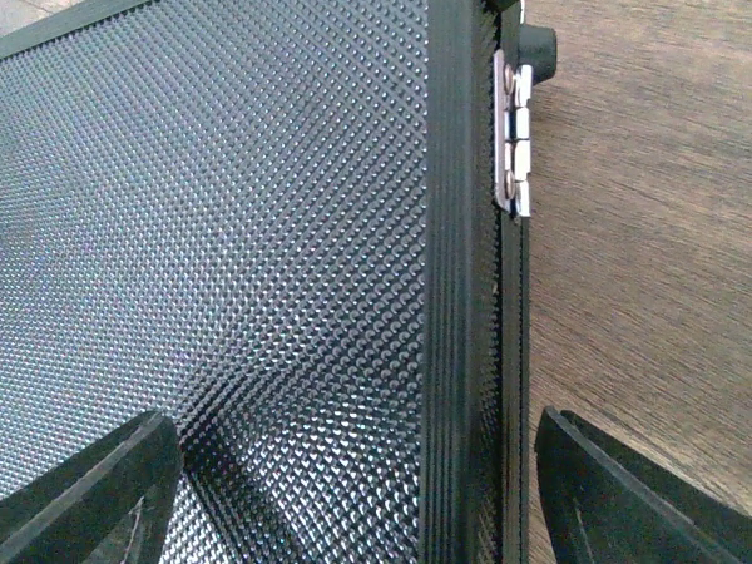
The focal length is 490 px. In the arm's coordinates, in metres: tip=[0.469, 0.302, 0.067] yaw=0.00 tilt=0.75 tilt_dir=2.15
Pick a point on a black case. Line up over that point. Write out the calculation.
Black case: pixel (227, 222)
Spot straight below the gripper: (356, 439)
Error right in the image ≈ -0.022 m
Error up in the image ≈ 0.042 m
Image right, in the arm's axes = (cos(yaw), sin(yaw)) = (cos(0.00), sin(0.00)) = (1.000, 0.000)
Image up, in the arm's axes = (-sin(yaw), cos(yaw)) = (0.000, 1.000)
Move = error right × image right + error up × image up = -0.022 × (1.000, 0.000) + 0.042 × (0.000, 1.000) = (-0.022, 0.042) m
Target = tip + move = (0.469, 0.302) + (-0.022, 0.042) = (0.447, 0.344) m
Distance to move = √((-0.022)² + 0.042²) = 0.047 m
Lined up before moving (within 0.02 m)? 0.047 ≥ 0.02, so no
